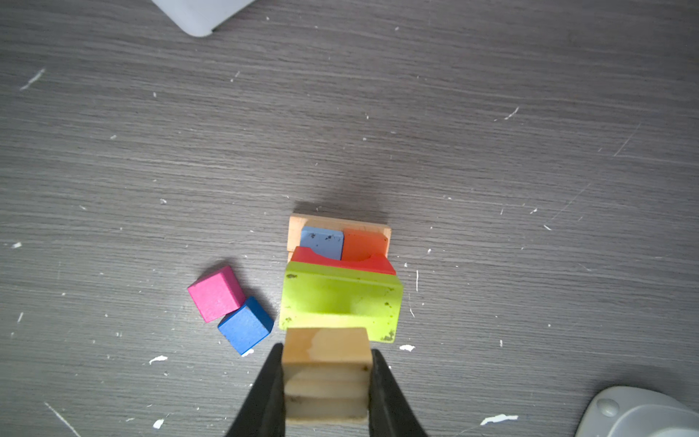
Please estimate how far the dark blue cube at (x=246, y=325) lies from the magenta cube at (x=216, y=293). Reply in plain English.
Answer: In the real scene, the dark blue cube at (x=246, y=325) and the magenta cube at (x=216, y=293) are separated by 3.2 cm, point to point.
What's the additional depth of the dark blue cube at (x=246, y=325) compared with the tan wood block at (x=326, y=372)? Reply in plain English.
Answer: The depth gap between the tan wood block at (x=326, y=372) and the farther dark blue cube at (x=246, y=325) is 10.6 cm.
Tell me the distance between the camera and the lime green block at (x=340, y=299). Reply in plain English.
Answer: The depth of the lime green block at (x=340, y=299) is 12.1 cm.
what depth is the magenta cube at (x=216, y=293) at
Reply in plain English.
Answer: The magenta cube at (x=216, y=293) lies at roughly 18.2 cm from the camera.
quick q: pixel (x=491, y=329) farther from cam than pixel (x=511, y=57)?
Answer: yes
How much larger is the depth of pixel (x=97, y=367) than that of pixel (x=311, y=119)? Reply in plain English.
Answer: Pixel (x=97, y=367) sits deeper in the scene than pixel (x=311, y=119), by 3.2 cm.
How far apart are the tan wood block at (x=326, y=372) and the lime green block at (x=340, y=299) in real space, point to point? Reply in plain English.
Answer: As the crow flies, the tan wood block at (x=326, y=372) to the lime green block at (x=340, y=299) is 4.1 cm.
